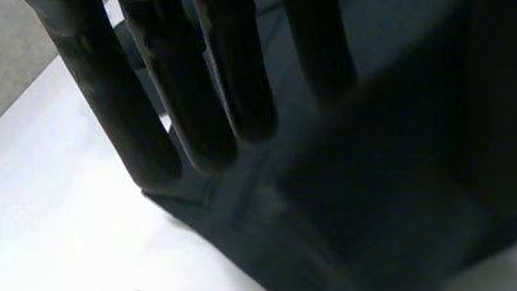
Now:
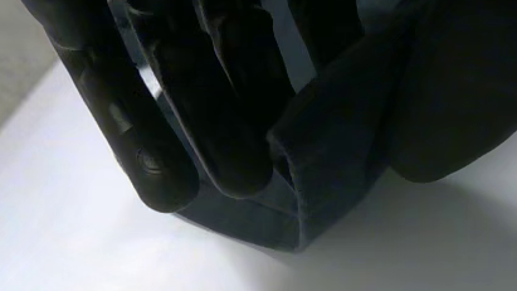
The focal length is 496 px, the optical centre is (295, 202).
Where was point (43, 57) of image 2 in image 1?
[46, 47]
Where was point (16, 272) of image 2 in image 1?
[13, 254]
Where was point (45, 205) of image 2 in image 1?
[44, 191]
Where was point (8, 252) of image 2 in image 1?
[5, 235]
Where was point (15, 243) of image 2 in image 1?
[13, 226]
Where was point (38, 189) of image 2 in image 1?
[37, 175]
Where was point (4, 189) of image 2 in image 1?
[3, 174]
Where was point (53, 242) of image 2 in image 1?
[50, 226]
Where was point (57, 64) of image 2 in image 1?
[60, 54]
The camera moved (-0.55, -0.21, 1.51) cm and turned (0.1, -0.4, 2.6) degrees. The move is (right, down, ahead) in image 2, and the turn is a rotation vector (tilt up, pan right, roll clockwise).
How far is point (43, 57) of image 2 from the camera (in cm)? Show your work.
Same point in image 1: (46, 47)
Lens distortion: small
With the camera's turn undone = (46, 47) rotated by (-0.1, 0.4, -2.6) degrees = (44, 60)
Parallax in y = 60 - 57 = 3 px, too small to triangulate
Depth by eye ≈ 68.4 cm
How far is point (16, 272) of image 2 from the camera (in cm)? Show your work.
Same point in image 1: (13, 254)
Lens distortion: small
With the camera's turn undone = (13, 254) rotated by (-0.1, 0.4, -2.6) degrees = (20, 267)
Parallax in y = 267 - 272 = -5 px, too small to triangulate
Depth by eye ≈ 36.5 cm
